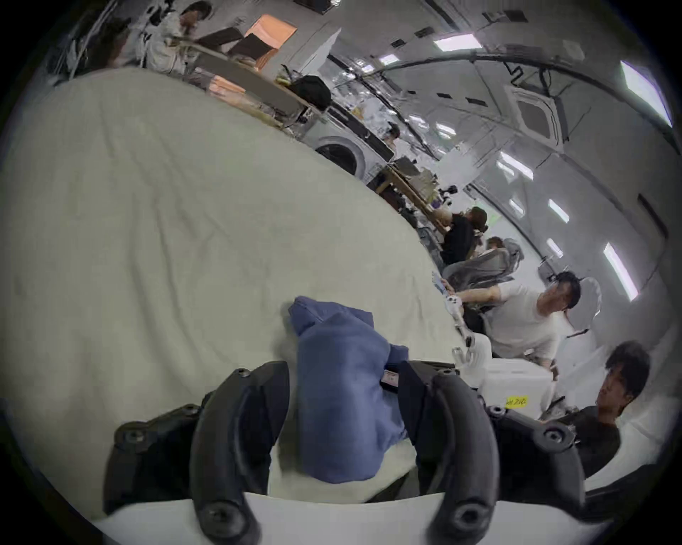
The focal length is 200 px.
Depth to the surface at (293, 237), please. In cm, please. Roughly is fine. 30 cm
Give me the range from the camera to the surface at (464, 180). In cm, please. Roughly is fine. 566 cm
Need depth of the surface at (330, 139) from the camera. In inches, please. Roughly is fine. 44 in
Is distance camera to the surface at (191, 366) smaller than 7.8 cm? nope
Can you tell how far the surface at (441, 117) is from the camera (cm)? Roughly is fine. 581 cm
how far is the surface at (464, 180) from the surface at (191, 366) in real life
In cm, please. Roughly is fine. 776 cm
